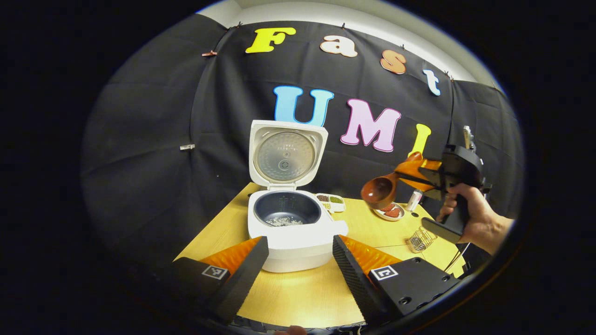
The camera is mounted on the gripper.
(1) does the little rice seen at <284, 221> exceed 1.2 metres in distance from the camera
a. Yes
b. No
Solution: b
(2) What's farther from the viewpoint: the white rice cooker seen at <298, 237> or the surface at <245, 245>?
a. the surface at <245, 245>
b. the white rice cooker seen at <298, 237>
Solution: b
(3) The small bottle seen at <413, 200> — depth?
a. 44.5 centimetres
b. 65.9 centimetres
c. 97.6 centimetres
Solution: b
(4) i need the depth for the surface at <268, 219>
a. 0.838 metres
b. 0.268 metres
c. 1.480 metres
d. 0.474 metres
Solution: d
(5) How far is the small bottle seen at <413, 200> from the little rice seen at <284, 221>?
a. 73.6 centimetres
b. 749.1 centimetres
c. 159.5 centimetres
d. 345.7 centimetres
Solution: a
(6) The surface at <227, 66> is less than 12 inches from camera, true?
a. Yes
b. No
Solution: b
